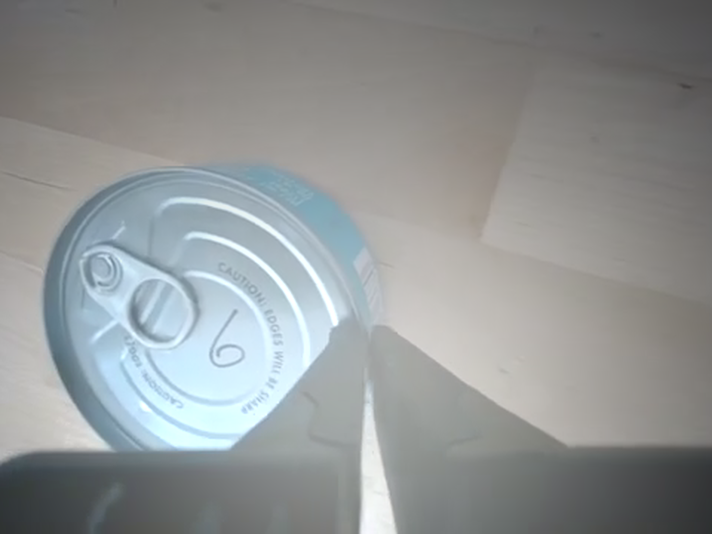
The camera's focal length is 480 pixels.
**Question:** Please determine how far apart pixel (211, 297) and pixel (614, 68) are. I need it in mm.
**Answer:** ~105mm

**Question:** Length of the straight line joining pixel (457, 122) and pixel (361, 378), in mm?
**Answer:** ~69mm

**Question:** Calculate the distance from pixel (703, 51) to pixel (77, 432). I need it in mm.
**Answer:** ~216mm

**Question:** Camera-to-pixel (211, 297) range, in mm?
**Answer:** ~116mm

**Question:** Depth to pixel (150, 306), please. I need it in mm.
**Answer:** ~120mm

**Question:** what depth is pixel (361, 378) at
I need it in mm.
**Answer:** ~79mm

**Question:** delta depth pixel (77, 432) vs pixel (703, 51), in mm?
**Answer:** ~68mm

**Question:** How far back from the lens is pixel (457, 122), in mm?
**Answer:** ~116mm

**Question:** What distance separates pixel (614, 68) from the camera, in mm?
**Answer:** ~107mm

